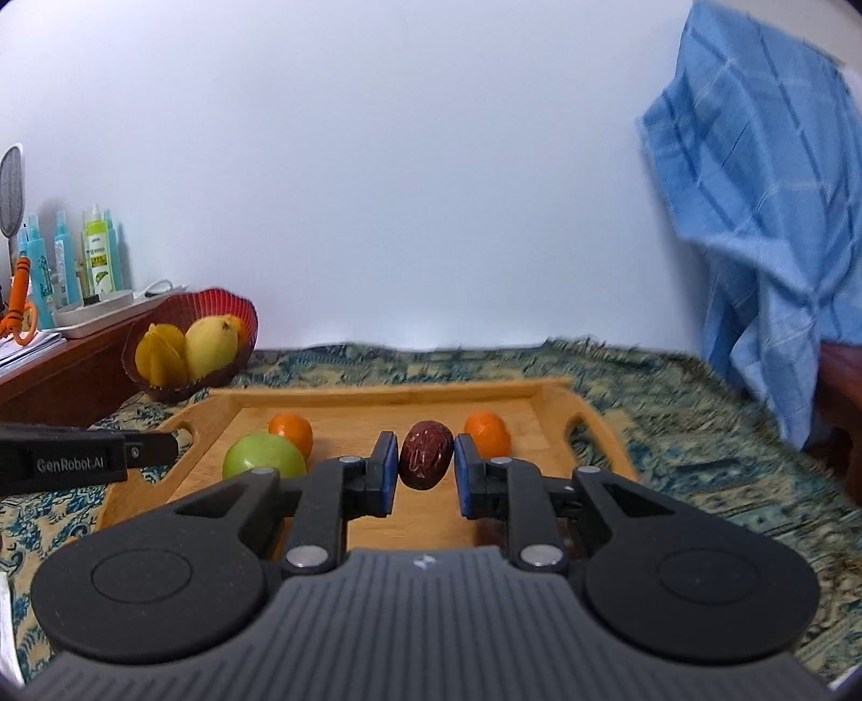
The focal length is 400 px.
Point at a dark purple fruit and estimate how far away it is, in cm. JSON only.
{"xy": [426, 451], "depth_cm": 12.8}
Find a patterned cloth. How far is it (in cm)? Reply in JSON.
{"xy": [672, 407], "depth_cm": 37.3}
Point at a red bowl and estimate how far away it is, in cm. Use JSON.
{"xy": [181, 310], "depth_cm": 58.6}
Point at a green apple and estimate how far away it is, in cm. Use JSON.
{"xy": [262, 448], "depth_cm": 23.4}
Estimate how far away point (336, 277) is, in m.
0.69
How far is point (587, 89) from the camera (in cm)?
54.5
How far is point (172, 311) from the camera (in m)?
0.58
